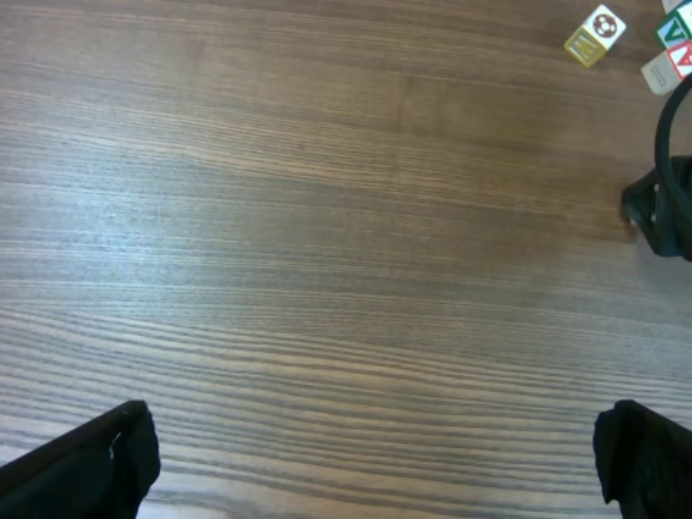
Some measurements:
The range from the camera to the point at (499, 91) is 0.39 meters.
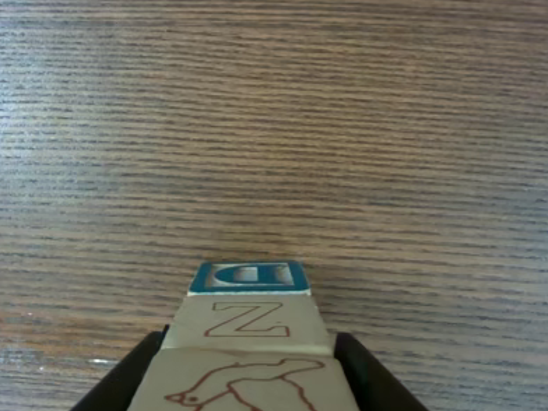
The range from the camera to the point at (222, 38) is 0.13 meters.
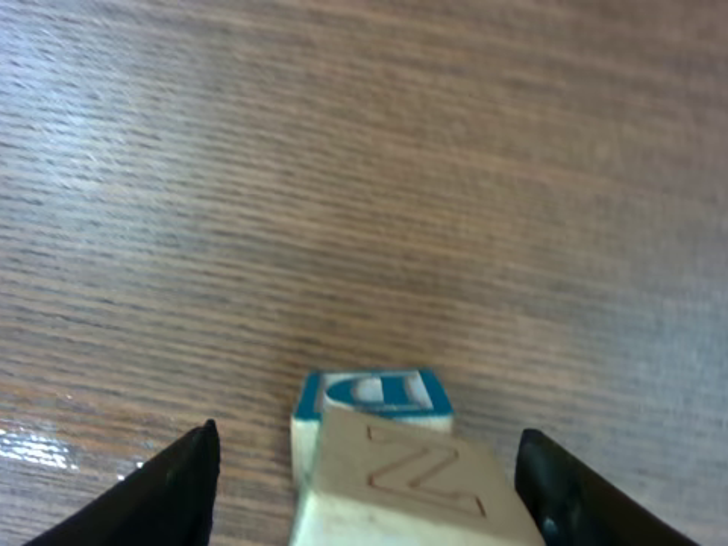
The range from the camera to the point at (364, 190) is 0.11 meters.
